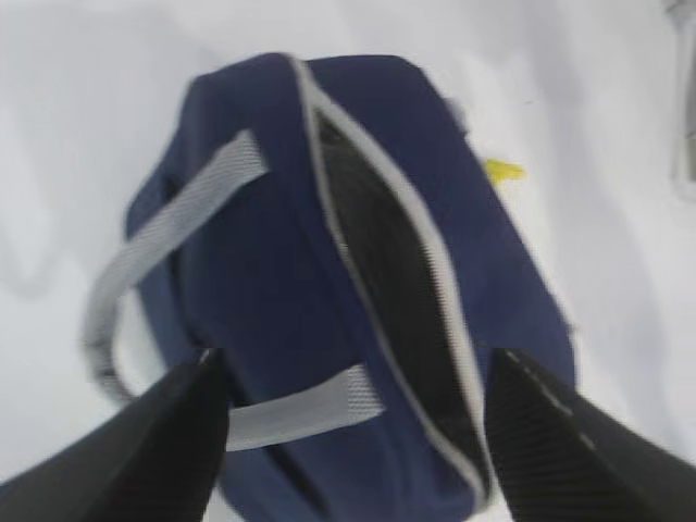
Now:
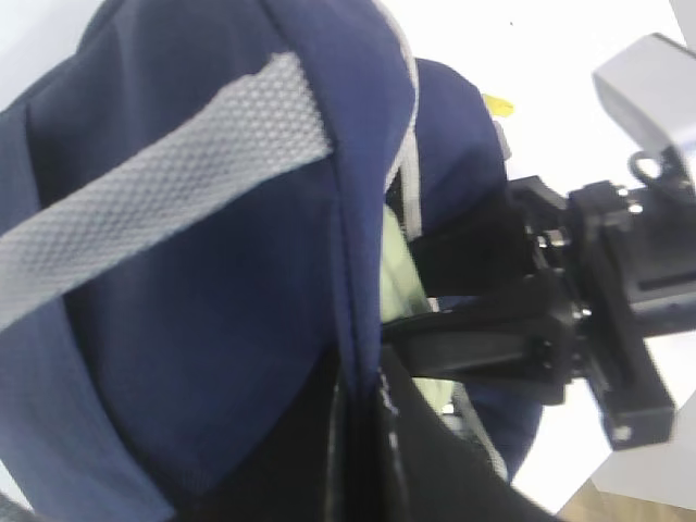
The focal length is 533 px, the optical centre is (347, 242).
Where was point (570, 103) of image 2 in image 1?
[580, 157]
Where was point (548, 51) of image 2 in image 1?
[558, 113]
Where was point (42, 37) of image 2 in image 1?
[136, 111]
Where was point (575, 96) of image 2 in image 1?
[586, 151]
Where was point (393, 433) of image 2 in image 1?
on the gripper
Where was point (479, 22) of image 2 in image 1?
[488, 91]
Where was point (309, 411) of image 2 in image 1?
on the gripper
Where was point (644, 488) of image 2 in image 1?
out of view
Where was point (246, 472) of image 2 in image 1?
on the gripper
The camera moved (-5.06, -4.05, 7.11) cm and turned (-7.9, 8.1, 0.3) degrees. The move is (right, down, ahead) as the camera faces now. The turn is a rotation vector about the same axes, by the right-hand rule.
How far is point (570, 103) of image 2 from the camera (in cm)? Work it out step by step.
In image 1: (580, 157)
Lens distortion: small
Without the rotation = (580, 157) rotated by (7.9, -8.1, -0.3) degrees = (500, 85)
Shift in x = 500 − 570 = -70 px
Pixels from centre = 500 − 347 = 153 px
Depth = (focal length × move right − pixels from centre × move ahead) / shift = (533 × (-5.06) − 153 × 7.11) / (-70) = (-2696.98 − 1087.83) / (-70) = -3784.81 / (-70) = 54.1 cm
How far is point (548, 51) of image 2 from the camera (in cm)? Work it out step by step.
In image 1: (558, 113)
Lens distortion: small
Without the rotation = (558, 113) rotated by (7.9, -8.1, -0.3) degrees = (481, 39)
Shift in x = 481 − 548 = -67 px
Pixels from centre = 481 − 347 = 134 px
Depth = (focal length × move right − pixels from centre × move ahead) / shift = (533 × (-5.06) − 134 × 7.11) / (-67) = (-2696.98 − 952.74) / (-67) = -3649.72 / (-67) = 54.5 cm
